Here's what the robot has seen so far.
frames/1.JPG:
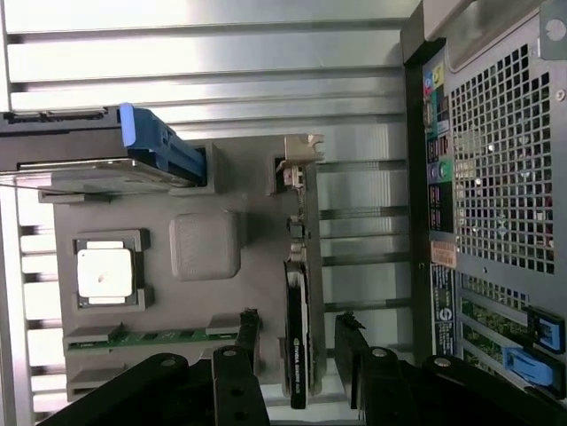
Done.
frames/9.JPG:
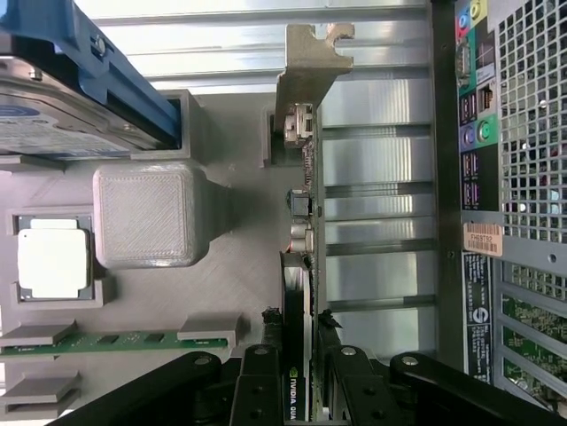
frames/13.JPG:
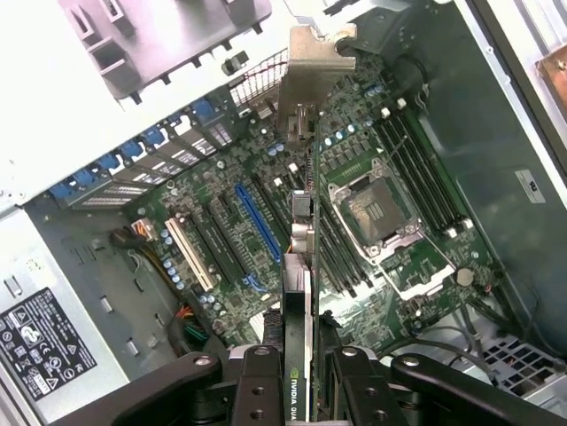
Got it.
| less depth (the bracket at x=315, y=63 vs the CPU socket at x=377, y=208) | bracket |
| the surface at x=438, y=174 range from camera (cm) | 38.0 |
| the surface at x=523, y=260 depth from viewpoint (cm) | 33.9 |
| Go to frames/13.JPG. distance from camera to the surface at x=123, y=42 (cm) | 38.7 |
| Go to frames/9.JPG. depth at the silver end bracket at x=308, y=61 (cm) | 10.4 |
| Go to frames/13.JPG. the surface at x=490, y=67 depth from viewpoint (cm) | 23.5 |
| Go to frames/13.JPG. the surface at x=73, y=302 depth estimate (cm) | 23.7 |
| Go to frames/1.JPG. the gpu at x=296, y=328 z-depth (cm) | 21.6 |
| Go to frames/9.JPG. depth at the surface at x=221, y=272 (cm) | 23.4 |
